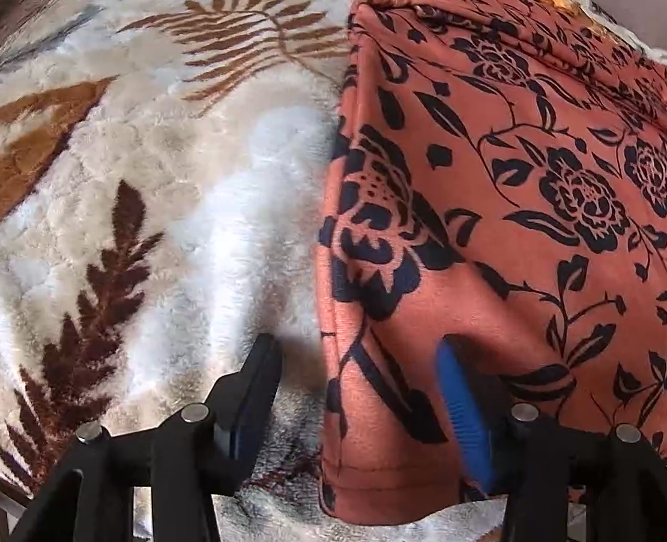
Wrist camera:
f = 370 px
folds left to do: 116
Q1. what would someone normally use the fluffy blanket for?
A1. it's normally used to keep warm, like on a bed or sofa.

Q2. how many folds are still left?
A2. there are 116 folds left to do.

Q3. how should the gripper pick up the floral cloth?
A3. pinch a fold of the fabric gently and lift it slowly so it doesn't snag or drag the blanket along.

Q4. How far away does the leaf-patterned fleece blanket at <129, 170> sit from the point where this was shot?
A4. about 14.2cm

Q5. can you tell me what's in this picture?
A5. a black two-fingered gripper is reaching over a reddish-orange cloth with dark flowers, which lies on a cream fleece blanket with brown leaves.

